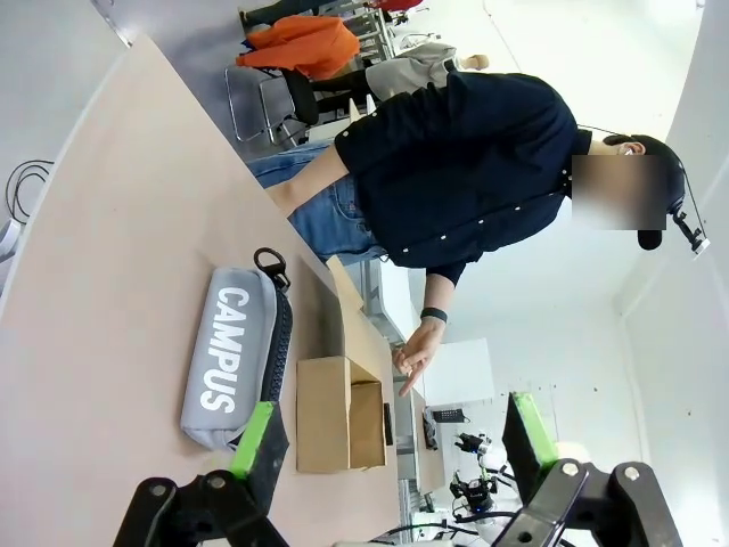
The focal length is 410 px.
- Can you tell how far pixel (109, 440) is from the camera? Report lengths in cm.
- 28.4 cm
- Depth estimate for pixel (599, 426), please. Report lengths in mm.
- 2989 mm
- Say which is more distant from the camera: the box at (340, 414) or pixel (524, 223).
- pixel (524, 223)
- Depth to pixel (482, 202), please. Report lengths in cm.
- 83.4 cm
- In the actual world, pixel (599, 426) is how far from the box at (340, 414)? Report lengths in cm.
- 330.8 cm
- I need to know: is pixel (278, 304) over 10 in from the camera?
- yes
